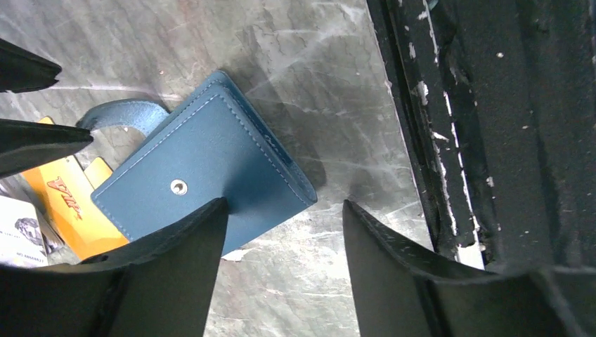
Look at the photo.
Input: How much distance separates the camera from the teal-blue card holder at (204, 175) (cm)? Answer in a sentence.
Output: The teal-blue card holder at (204, 175) sits 14.6 centimeters from the camera.
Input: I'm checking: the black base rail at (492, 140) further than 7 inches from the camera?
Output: No
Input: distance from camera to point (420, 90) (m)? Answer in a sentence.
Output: The range from the camera to point (420, 90) is 0.131 meters.
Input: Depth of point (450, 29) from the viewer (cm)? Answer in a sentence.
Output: Point (450, 29) has a depth from the camera of 12.0 centimeters.
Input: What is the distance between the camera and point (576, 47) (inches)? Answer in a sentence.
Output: From where the picture was taken, point (576, 47) is about 4.4 inches away.
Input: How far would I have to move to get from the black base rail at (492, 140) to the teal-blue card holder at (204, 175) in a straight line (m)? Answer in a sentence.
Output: The straight-line distance between the black base rail at (492, 140) and the teal-blue card holder at (204, 175) is 0.131 meters.
